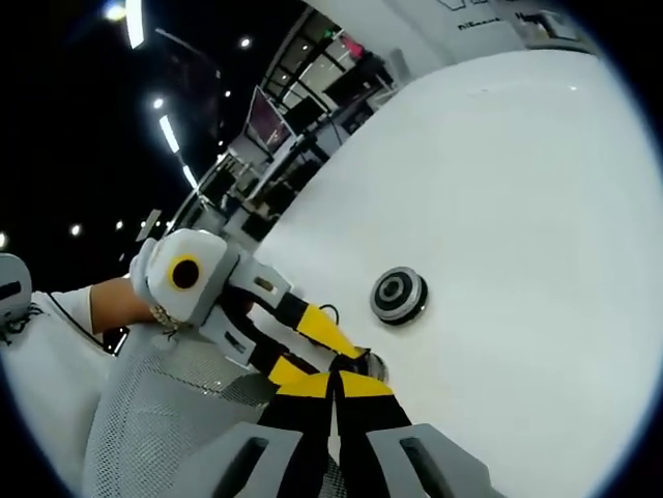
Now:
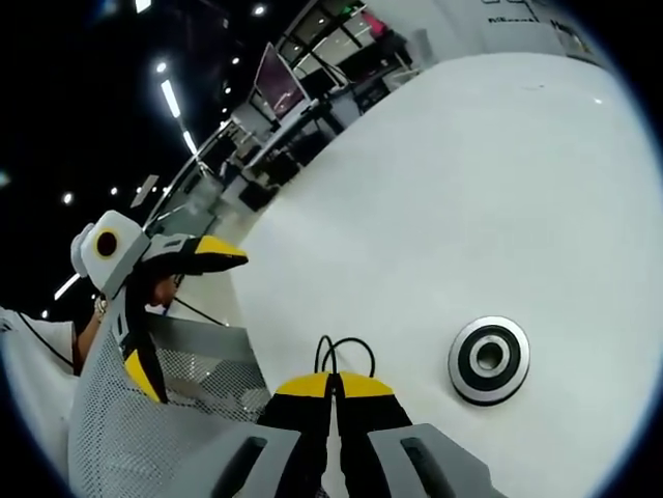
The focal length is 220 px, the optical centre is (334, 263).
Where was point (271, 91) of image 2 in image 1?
[263, 127]
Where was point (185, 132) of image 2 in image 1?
[185, 166]
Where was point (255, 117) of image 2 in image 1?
[251, 149]
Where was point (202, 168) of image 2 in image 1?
[203, 202]
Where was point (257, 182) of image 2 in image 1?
[258, 212]
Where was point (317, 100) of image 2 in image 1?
[302, 135]
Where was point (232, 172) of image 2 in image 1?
[233, 204]
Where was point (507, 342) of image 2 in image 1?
[407, 278]
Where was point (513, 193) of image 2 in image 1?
[436, 190]
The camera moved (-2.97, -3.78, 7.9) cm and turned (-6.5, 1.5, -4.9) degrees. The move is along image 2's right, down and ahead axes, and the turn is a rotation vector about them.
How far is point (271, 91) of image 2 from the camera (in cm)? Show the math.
Match in image 1: (263, 127)
Lens distortion: too large to triangulate
Estimated depth ≈ 55.6 cm
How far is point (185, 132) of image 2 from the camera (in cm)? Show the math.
Match in image 1: (185, 166)
Lens distortion: too large to triangulate
Estimated depth ≈ 288.4 cm
